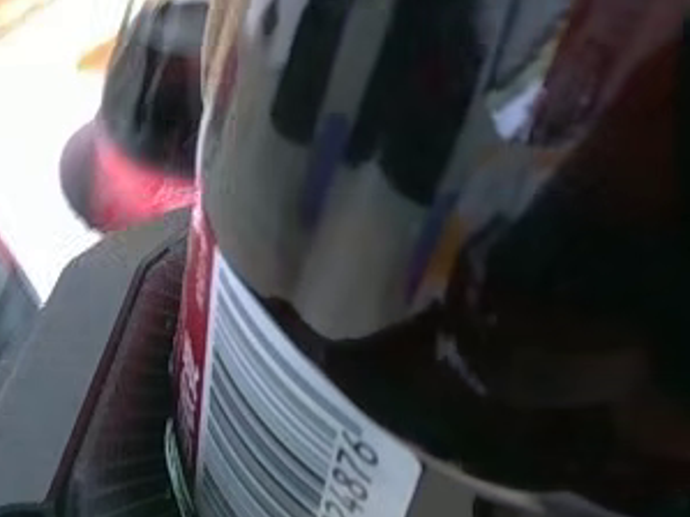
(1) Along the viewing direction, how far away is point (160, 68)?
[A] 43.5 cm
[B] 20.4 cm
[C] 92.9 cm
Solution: B
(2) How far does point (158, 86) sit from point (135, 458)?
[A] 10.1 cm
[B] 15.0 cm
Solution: B
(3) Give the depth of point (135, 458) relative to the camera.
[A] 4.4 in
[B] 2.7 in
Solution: B
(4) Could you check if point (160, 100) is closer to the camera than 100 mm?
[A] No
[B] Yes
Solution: A
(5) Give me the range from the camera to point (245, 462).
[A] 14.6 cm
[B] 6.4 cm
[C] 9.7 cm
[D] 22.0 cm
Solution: B
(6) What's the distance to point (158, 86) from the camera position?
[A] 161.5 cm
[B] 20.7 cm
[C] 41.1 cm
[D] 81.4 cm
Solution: B
